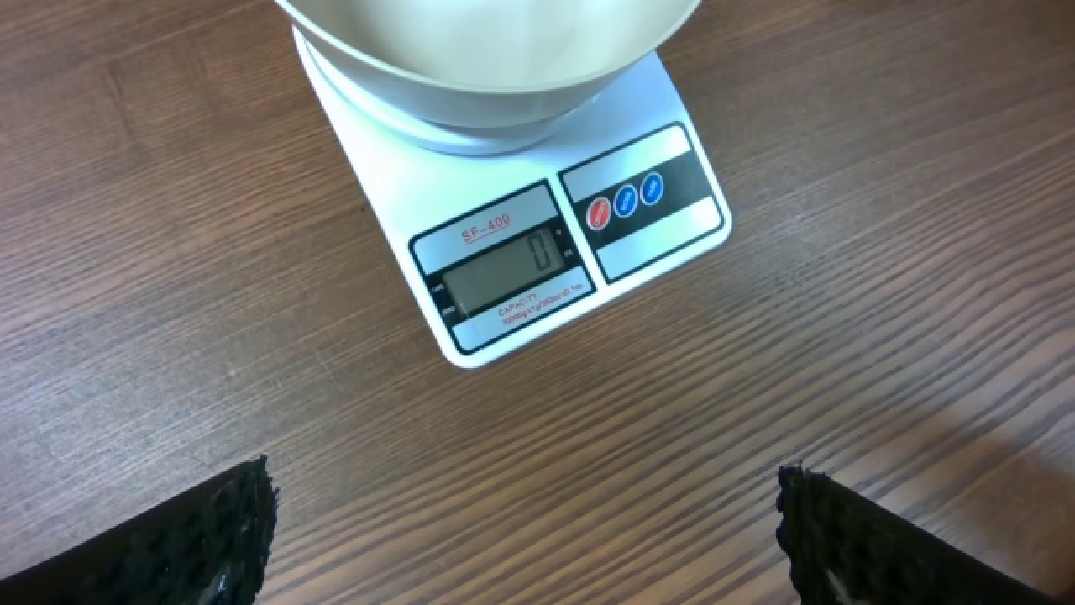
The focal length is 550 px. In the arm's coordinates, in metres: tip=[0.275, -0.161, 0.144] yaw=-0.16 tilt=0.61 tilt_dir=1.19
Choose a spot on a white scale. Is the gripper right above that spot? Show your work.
White scale: pixel (555, 252)
Spot straight below the gripper: (486, 423)
Offset right in the image ≈ 0.027 m
Offset up in the image ≈ 0.076 m
Image right, in the arm's axes = (cos(yaw), sin(yaw)) = (cos(-0.16), sin(-0.16)) = (0.987, -0.159)
Image up, in the arm's axes = (-sin(yaw), cos(yaw)) = (0.159, 0.987)
Move = offset right × image right + offset up × image up = 0.027 × (0.987, -0.159) + 0.076 × (0.159, 0.987) = (0.039, 0.071) m
Target = tip + move = (0.275, -0.161) + (0.039, 0.071) = (0.314, -0.090) m
Length of the move = √(0.039² + 0.071²) = 0.081 m
Lined up (within 0.02 m)? 0.081 ≥ 0.02, so no
